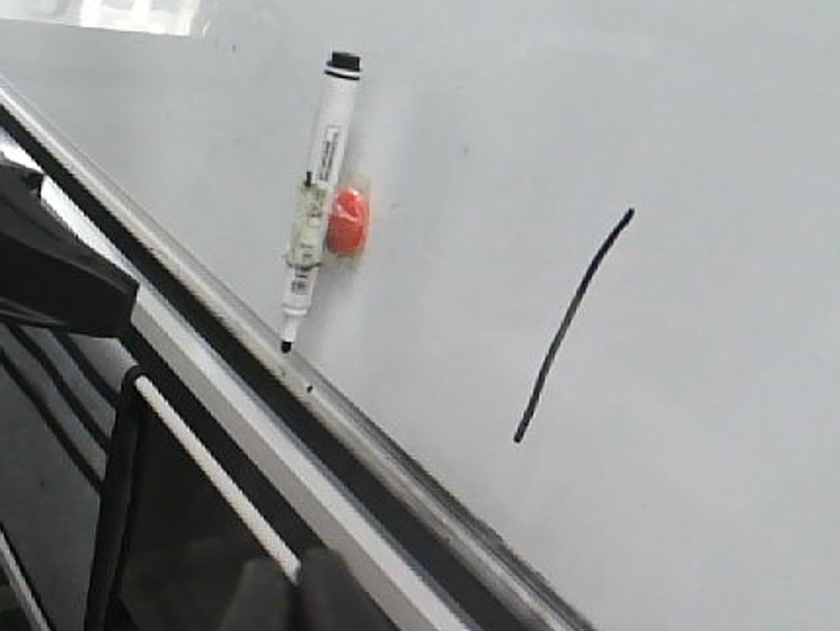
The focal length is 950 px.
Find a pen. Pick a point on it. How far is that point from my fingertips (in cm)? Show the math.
Where the fingertips would meet: at (304, 628), depth ≈ 11.7 cm
Pen: at (336, 106), depth ≈ 41.7 cm
Forward = object depth − fingertip depth = 41.7 − 11.7 = 30.0 cm
Right of the fingertips ≈ 1.6 cm
Down from the fingertips ≈ -14.6 cm
Total distance = √(forward² + right² + down²) = √(30.0² + 1.6² + (-14.6)²) = 33.4 cm
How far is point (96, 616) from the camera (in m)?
0.750
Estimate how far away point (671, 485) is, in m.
0.304
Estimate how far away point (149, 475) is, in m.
0.653
